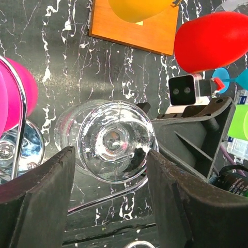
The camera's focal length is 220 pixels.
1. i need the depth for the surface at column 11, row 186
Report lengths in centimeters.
8.0 centimeters
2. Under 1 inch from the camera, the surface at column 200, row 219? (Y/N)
N
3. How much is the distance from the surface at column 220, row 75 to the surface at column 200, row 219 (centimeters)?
68.2 centimeters
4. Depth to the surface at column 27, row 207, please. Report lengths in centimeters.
6.5 centimeters
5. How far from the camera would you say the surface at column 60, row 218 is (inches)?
4.2 inches
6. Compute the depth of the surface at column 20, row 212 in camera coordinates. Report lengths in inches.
2.4 inches
